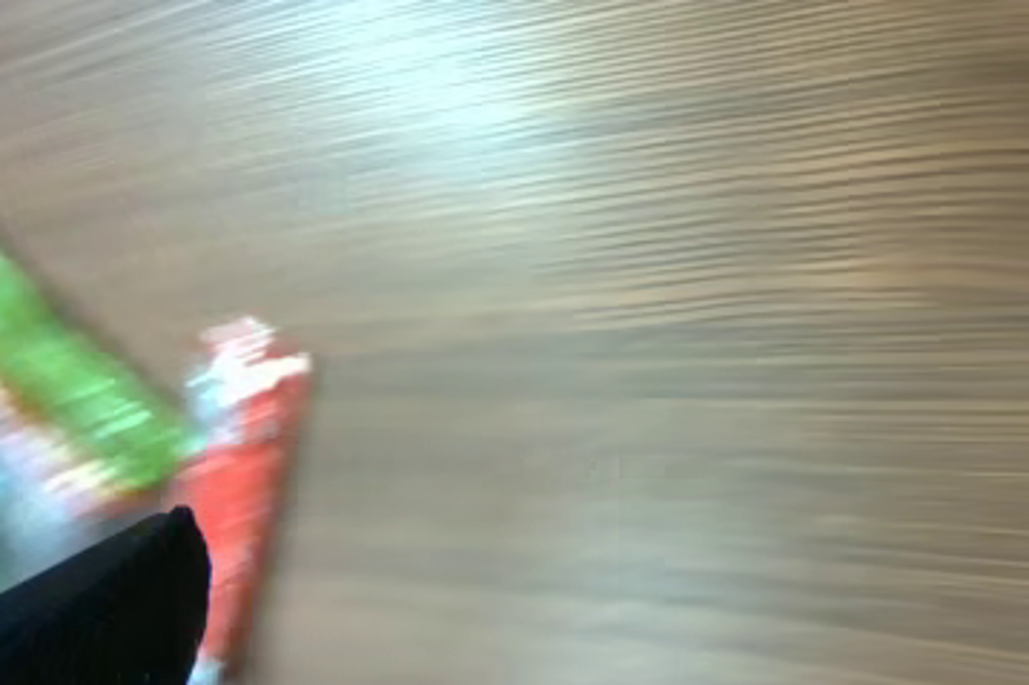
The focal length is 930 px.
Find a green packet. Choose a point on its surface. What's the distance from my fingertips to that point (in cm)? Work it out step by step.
Where the fingertips would meet: at (654, 565), depth ≈ 9.5 cm
Green packet: at (64, 374), depth ≈ 32.6 cm
Forward = object depth - fingertip depth = 32.6 - 9.5 = 23.1 cm
Right of the fingertips ≈ -20.9 cm
Down from the fingertips ≈ 1.8 cm
Distance = √(forward² + right² + down²) = √(23.1² + (-20.9)² + 1.8²) = 31.2 cm
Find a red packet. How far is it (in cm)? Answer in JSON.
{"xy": [247, 388], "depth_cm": 30.8}
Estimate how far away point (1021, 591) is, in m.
0.224
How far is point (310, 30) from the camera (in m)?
0.268
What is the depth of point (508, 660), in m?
0.293
